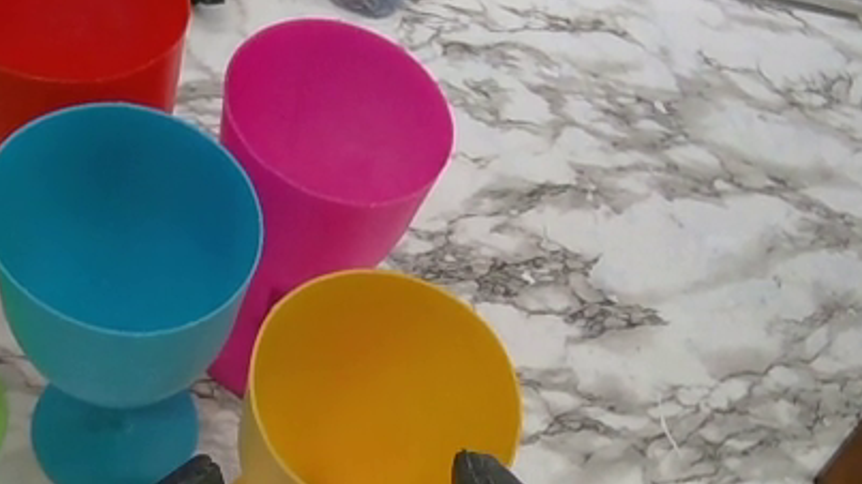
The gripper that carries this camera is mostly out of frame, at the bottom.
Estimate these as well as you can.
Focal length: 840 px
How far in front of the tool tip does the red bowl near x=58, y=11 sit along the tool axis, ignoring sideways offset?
22.0 cm
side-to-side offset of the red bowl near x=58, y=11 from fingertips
left by 11.0 cm
